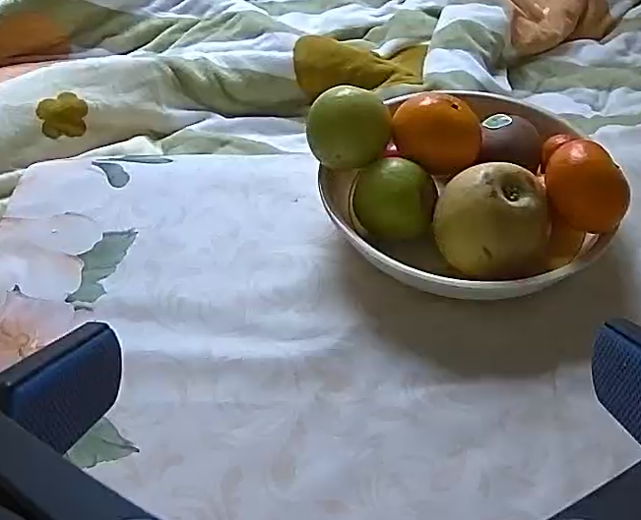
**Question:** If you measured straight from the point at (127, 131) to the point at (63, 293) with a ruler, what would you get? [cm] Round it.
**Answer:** Straight line: 44 cm.

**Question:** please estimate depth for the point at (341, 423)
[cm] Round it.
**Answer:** I'd estimate 37 cm.

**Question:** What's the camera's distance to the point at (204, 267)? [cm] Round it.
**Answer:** 45 cm or so.

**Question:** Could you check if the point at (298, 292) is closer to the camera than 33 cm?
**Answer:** no

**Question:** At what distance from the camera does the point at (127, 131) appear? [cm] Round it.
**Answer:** 83 cm.

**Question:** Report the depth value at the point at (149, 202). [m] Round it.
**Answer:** About 0.49 m from the camera.

